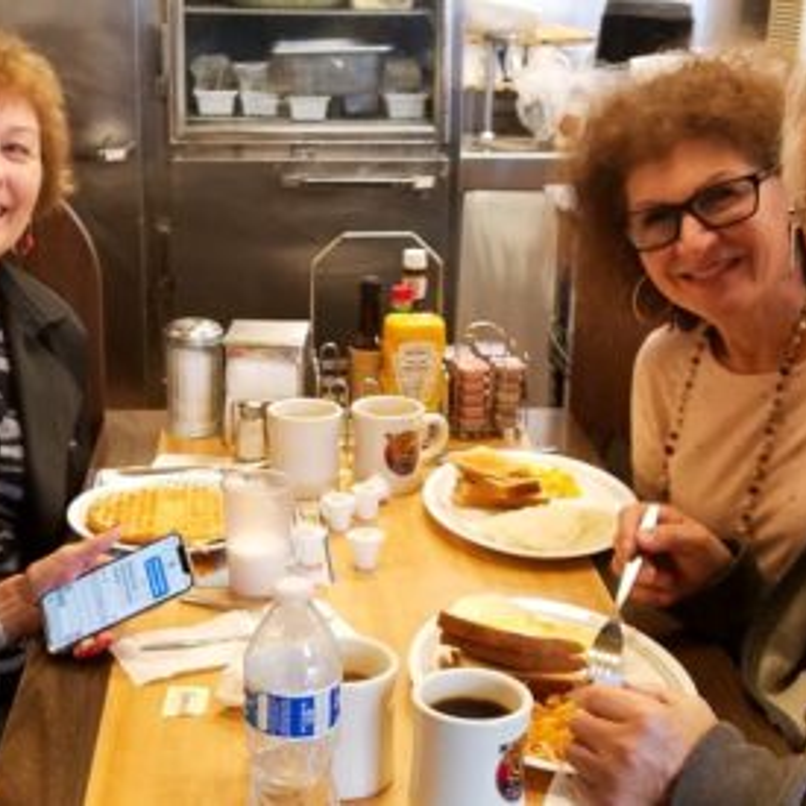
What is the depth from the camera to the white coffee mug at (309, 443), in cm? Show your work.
Edge pixels: (304, 397), (304, 500)
Physical size across the line of sight ≈ 13.0 cm
Size in the image = 500 - 397 = 103 px
Focal length ≈ 1240 px
Distance from the camera = focal length · physical size / size in the image = 1240 · 13.0 / 103 = 156.5 cm
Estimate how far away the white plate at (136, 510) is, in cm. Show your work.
Edge pixels: (67, 513), (224, 510)
Physical size across the line of sight ≈ 19.9 cm
Size in the image = √((224 - 67)² + (513 - 510)²) = 157 px
Distance from the camera = focal length · physical size / size in the image = 1240 · 19.9 / 157 = 157.2 cm
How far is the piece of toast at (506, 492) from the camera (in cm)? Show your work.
Edge pixels: (453, 494), (544, 495)
Physical size across the line of sight ≈ 11.4 cm
Size in the image = √((544 - 453)² + (495 - 494)²) = 91 px
Distance from the camera = focal length · physical size / size in the image = 1240 · 11.4 / 91 = 155.3 cm
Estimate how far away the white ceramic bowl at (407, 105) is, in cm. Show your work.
Edge pixels: (384, 104), (426, 104)
Physical size across the line of sight ≈ 12.8 cm
Size in the image = 426 - 384 = 42 px
Distance from the camera = focal length · physical size / size in the image = 1240 · 12.8 / 42 = 377.9 cm
